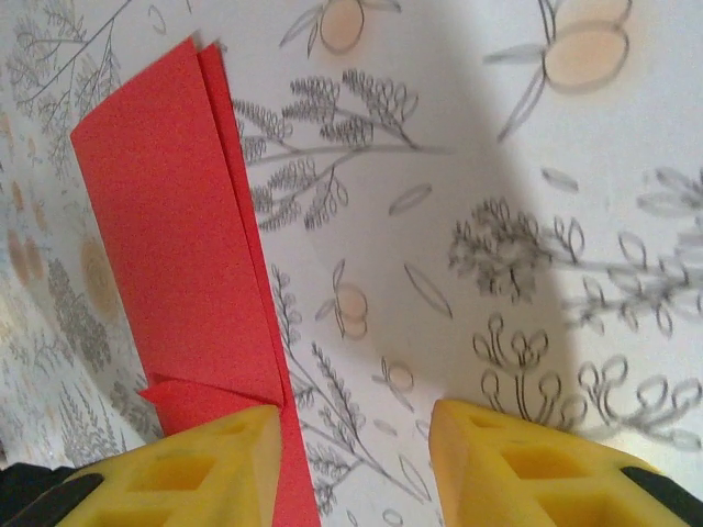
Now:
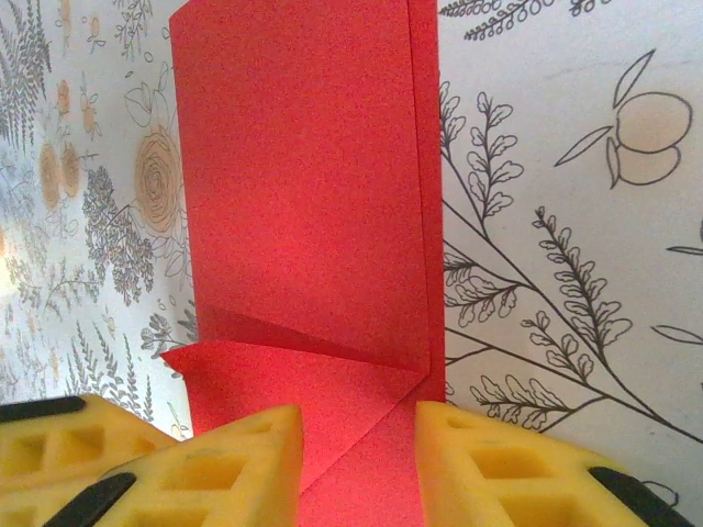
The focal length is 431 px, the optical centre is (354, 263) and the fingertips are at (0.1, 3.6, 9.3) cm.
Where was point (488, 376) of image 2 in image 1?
[309, 442]
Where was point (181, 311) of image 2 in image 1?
[134, 381]
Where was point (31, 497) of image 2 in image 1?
out of view
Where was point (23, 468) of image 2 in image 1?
out of view
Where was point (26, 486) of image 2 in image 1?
out of view
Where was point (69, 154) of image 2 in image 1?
[30, 243]
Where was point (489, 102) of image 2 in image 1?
[277, 270]
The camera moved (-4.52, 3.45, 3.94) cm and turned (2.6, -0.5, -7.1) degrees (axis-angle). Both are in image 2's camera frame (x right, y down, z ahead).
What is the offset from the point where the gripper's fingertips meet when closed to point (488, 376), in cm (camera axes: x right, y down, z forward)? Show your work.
Match in image 1: (309, 442)
Lens distortion: small
Without the rotation = (309, 442) rotated by (-2.6, 0.5, 7.1) degrees = (289, 458)
Shift in x = 289 − 488 = -199 px
Pixels from centre = 289 − 354 = -65 px
Depth = (focal length × move right − pixels from centre × move ahead) / shift = (431 × (-4.52) − (-65) × 3.94) / (-199) = (-1948.12 − (-256.1)) / (-199) = -1692.02 / (-199) = 8.5 cm
Right of the camera = (x − centre x) × depth / focal length = (488 − 354) × 8.5 / 431 = 2.6 cm
Down from the camera = (y − centre y) × depth / focal length = (376 − 263) × 8.5 / 431 = 2.2 cm
From the fingertips = (right, down, depth) − fingertips = (2.6, 2.2, 8.5) − (0.1, 3.6, 9.3) = (2.5, -1.4, -0.8) cm
Between the fingers? maybe
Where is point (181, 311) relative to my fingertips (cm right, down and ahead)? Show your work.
Match in image 1: (134, 381)
Lens distortion: small
Without the rotation = (134, 381) rotated by (-2.6, 0.5, 7.1) degrees = (122, 373)
Shift in y = 373 − 311 = 62 px
Pixels from centre = 373 − 263 = 110 px
Depth = (focal length × move down − pixels from centre × move ahead) / shift = (431 × 3.45 − 110 × 3.94) / 62 = (1486.95 − 433.4) / 62 = 1053.55 / 62 = 17.0 cm
Right of the camera = (x − centre x) × depth / focal length = (181 − 354) × 17.0 / 431 = -6.8 cm
Down from the camera = (y − centre y) × depth / focal length = (311 − 263) × 17.0 / 431 = 1.9 cm
From the fingertips = (right, down, depth) − fingertips = (-6.8, 1.9, 17.0) − (0.1, 3.6, 9.3) = (-6.9, -1.7, 7.7) cm
Between the fingers? no
